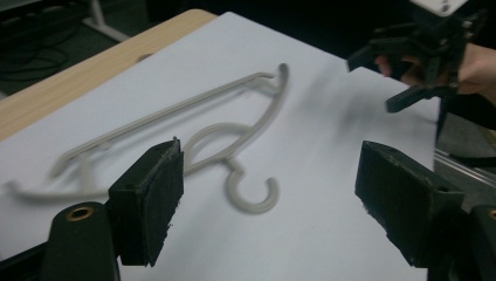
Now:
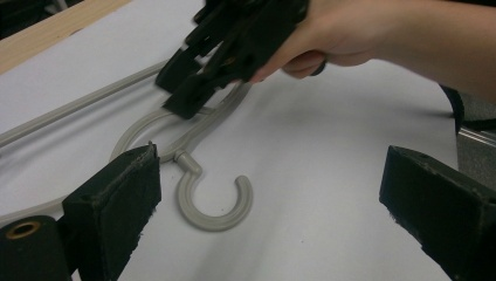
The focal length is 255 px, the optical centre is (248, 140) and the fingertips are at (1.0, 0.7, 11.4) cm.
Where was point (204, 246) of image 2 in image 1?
[244, 223]
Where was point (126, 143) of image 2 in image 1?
[189, 148]
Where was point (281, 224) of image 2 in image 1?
[299, 213]
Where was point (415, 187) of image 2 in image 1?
[383, 181]
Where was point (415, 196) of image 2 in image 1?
[382, 185]
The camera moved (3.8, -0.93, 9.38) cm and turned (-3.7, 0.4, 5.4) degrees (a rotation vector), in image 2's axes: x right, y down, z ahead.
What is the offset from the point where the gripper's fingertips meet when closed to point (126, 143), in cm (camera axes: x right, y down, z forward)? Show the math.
In image 1: (189, 148)
Lens distortion: small
Without the rotation = (189, 148) rotated by (3.7, -0.4, -5.4) degrees = (187, 137)
Parallax in x = 187 - 126 = 61 px
Pixels from centre = 187 - 248 = -61 px
Depth = (focal length * move right - pixels from centre * move ahead) / parallax = (255 * 3.8 - (-61) * 9.38) / 61 = (969 - (-572.18)) / 61 = 1541.18 / 61 = 25.3 cm
Right of the camera = (x - centre x) * depth / focal length = (126 - 248) * 25.3 / 255 = -12.1 cm
Down from the camera = (y - centre y) * depth / focal length = (143 - 140) * 25.3 / 255 = 0.3 cm
From the fingertips = (right, down, depth) - fingertips = (-12.1, 0.3, 25.3) - (1.0, 0.7, 11.4) = (-13.1, -0.4, 13.9) cm
If I closed now, would that point be between the fingertips? no
